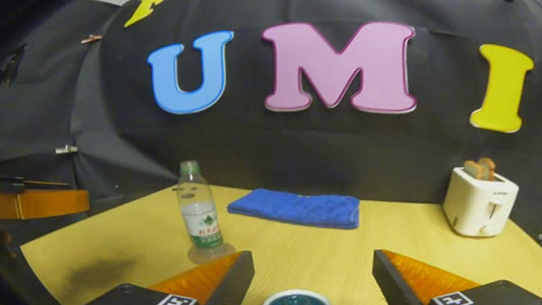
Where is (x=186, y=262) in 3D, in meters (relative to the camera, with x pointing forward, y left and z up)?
(0.385, 0.165, -0.222)

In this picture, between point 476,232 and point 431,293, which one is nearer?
point 431,293

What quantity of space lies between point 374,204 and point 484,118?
426 millimetres

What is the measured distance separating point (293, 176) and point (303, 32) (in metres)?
0.452

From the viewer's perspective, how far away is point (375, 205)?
631mm

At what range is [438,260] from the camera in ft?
1.091

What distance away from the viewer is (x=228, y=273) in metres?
0.108

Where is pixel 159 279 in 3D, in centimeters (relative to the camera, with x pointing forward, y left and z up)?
(32.7, 20.3, -23.3)

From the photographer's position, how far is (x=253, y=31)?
57.9 centimetres

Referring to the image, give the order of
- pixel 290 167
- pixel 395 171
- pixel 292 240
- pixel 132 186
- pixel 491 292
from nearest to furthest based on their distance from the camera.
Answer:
pixel 491 292, pixel 292 240, pixel 395 171, pixel 290 167, pixel 132 186

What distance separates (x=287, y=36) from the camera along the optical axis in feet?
1.783

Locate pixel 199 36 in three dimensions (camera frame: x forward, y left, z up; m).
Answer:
(0.635, 0.225, 0.403)

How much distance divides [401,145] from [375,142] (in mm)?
71

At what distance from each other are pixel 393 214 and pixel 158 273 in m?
0.578

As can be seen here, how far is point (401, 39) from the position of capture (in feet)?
1.484

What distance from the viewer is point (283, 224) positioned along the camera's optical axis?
55.4 centimetres

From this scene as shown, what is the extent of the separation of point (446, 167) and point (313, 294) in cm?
51.9

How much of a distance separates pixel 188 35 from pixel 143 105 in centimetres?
32.3

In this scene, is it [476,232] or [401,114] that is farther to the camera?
[401,114]

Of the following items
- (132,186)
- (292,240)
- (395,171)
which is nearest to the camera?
(292,240)

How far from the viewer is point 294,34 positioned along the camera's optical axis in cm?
53.7

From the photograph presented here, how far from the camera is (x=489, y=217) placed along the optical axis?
336mm

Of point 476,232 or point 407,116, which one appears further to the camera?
point 407,116
